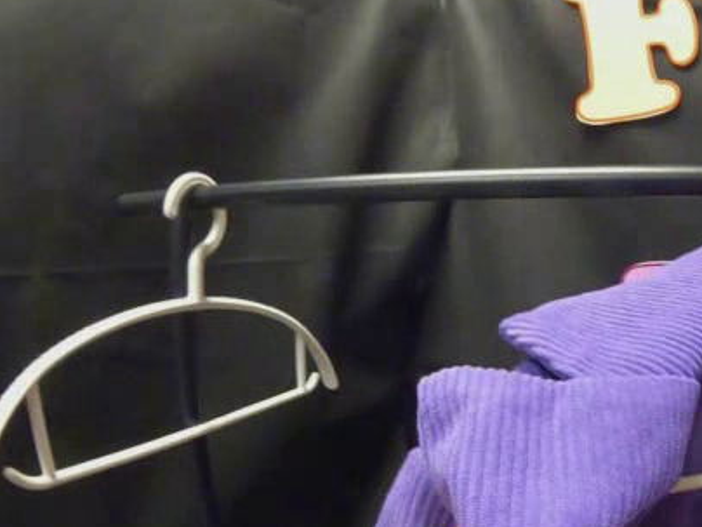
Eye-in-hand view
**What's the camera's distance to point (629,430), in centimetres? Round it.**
It's about 13 cm away.

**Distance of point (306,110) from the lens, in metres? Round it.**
That's 0.70 m.

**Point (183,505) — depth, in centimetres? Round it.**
Point (183,505) sits about 55 cm away.

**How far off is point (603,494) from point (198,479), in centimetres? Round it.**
Around 32 cm.

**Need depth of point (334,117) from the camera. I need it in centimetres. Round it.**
That's 73 cm.

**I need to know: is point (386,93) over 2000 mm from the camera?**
nope

